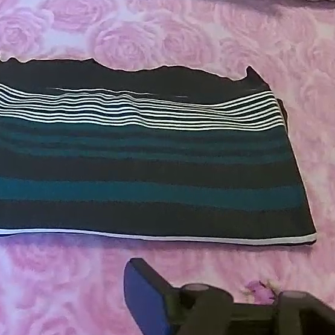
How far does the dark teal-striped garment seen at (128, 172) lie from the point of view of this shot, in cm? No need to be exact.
55
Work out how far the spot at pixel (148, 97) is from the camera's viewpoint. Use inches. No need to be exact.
25
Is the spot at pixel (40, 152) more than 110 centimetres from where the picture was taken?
No.
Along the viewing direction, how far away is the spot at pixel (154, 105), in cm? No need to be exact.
63
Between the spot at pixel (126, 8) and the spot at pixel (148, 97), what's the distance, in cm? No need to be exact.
24
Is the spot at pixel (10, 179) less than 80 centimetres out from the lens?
Yes.
